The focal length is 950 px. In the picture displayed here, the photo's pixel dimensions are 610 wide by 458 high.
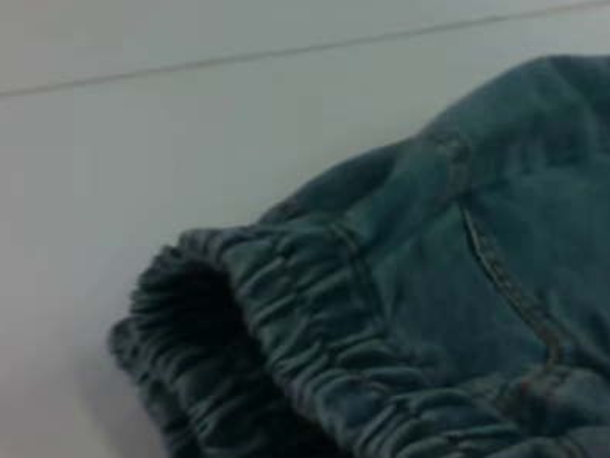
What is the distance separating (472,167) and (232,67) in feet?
0.455

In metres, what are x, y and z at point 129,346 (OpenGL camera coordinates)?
(-0.052, -0.035, -0.284)

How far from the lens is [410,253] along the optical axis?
1.116 feet

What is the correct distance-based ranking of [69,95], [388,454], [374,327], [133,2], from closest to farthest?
[388,454], [374,327], [69,95], [133,2]

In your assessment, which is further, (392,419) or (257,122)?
(257,122)

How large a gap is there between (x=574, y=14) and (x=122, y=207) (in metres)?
0.331

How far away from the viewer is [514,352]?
30.9 centimetres

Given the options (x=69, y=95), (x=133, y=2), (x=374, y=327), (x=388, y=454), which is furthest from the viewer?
(x=133, y=2)

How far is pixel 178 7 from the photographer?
0.500 metres

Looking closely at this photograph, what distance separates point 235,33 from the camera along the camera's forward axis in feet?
1.585

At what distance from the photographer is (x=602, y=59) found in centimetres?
43.9

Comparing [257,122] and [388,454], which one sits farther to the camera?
[257,122]

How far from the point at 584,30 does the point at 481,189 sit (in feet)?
0.706

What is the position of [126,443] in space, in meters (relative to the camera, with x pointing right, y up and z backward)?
(-0.050, -0.060, -0.271)

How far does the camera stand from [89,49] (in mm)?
448

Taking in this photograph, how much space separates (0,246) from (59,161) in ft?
0.186

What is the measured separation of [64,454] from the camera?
0.867ft

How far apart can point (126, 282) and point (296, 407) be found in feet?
0.272

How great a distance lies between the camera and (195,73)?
444 millimetres

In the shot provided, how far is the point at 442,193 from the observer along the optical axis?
0.361 meters

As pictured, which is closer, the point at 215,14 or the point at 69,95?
the point at 69,95

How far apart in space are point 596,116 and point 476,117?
71mm

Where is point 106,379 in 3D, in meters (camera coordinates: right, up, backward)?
(-0.060, -0.045, -0.288)
